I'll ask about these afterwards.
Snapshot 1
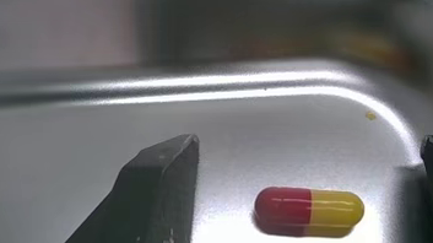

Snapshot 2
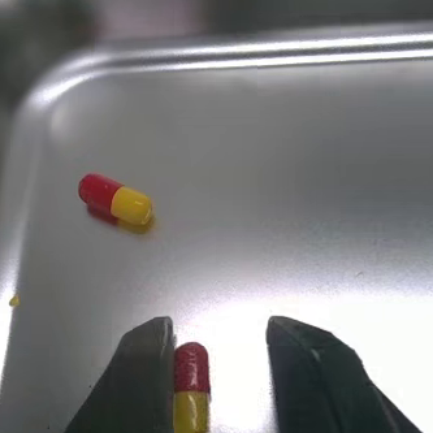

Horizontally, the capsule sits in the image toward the left.
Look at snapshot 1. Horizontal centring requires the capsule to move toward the left.
